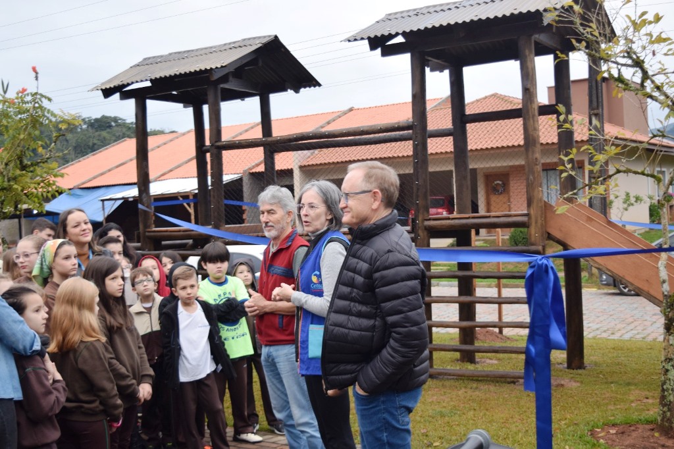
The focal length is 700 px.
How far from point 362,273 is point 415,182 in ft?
17.4

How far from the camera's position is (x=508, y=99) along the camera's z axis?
23.0 meters

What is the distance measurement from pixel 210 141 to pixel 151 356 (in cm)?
469

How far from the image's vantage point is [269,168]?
411 inches

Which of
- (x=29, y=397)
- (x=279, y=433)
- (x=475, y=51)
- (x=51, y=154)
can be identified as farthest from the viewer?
(x=51, y=154)

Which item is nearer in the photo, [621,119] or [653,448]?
[653,448]

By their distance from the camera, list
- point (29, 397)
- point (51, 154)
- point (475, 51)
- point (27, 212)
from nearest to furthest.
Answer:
point (29, 397) < point (475, 51) < point (51, 154) < point (27, 212)

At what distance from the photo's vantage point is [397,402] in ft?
10.9

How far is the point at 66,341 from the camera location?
4555 mm

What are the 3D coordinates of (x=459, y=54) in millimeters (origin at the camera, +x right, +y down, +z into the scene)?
(1768, -2442, 10086)

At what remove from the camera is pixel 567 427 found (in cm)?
614

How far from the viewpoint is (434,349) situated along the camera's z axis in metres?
8.26

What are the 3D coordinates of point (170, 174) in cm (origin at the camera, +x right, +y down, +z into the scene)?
(-715, -217, 3012)

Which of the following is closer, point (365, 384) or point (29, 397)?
point (365, 384)

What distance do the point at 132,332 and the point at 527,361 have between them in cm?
288

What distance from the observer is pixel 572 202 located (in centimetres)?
857

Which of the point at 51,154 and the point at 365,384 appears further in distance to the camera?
the point at 51,154

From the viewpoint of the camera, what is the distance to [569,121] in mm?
5945

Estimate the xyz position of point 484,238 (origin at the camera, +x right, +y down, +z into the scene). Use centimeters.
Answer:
(375, 36, 1786)

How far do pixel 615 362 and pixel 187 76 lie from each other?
7.05m

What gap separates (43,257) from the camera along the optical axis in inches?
213

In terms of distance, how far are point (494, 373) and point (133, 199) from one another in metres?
22.9

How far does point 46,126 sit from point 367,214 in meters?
12.0
